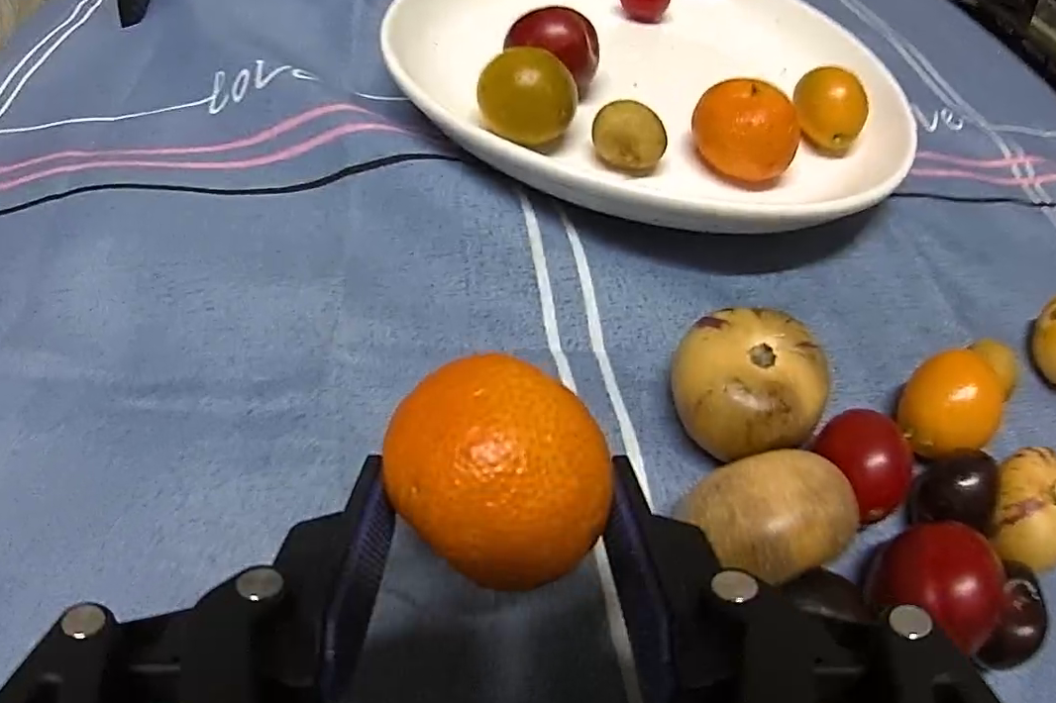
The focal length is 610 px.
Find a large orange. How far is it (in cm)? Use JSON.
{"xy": [496, 470], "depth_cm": 9.4}
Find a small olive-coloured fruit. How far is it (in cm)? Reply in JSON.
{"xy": [628, 135], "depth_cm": 21.3}
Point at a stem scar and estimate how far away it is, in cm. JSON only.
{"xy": [762, 356], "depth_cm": 14.9}
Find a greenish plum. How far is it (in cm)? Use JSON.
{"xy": [526, 95], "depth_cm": 21.2}
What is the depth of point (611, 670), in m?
0.123
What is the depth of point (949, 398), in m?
0.143
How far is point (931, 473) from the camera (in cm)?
13.4
